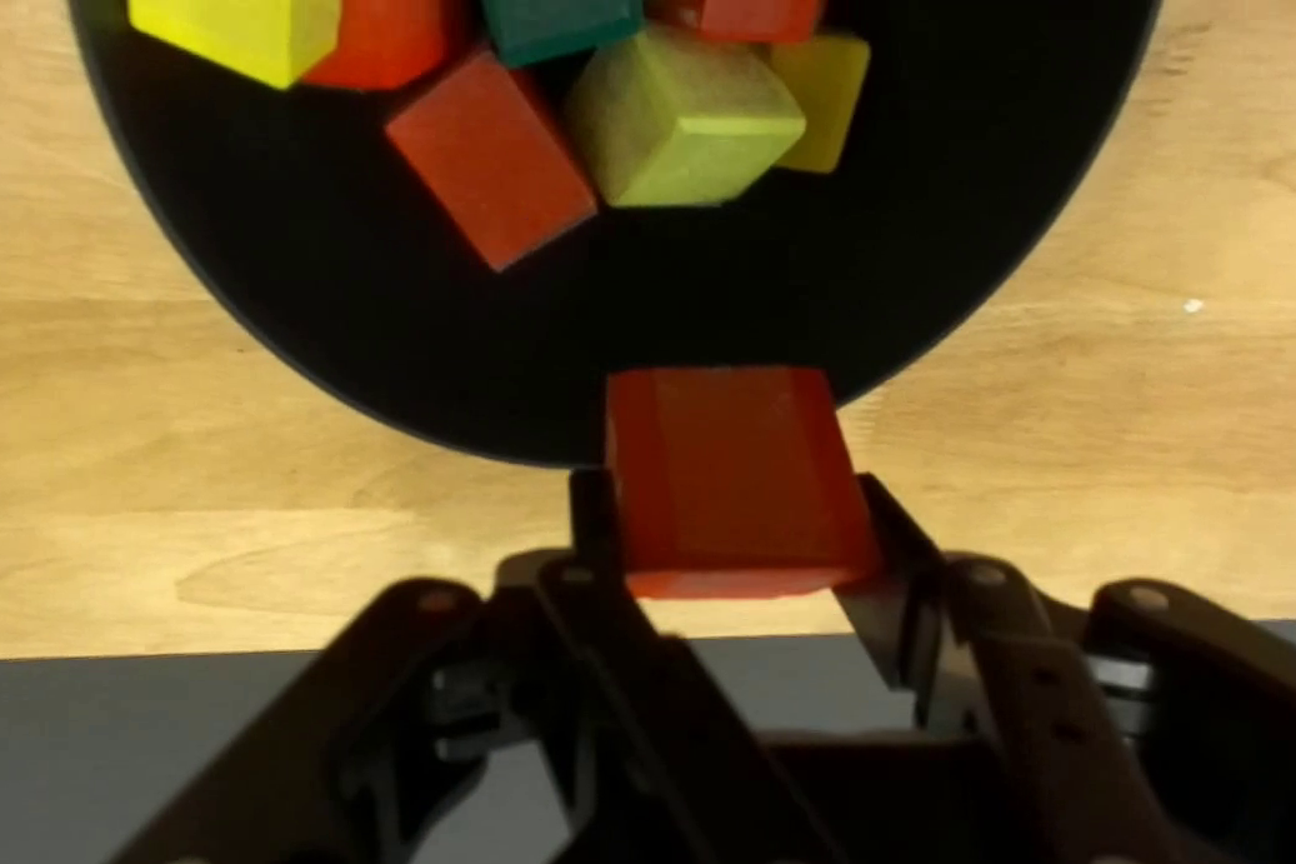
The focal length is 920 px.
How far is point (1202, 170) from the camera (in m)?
0.24
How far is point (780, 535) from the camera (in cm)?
14.8
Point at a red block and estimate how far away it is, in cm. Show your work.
Location: (495, 164)
Edge pixels: (437, 82), (556, 236)
Size in the image = √((556 - 437)² + (236 - 82)²) = 195 px
True size ≈ 3.7 cm
Distance = focal length × true size / size in the image = 920 × 3.7 / 195 = 17.5 cm
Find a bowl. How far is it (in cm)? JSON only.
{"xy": [295, 274], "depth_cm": 17.4}
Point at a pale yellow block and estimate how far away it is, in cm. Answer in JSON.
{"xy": [687, 124], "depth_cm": 16.7}
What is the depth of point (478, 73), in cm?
17.0
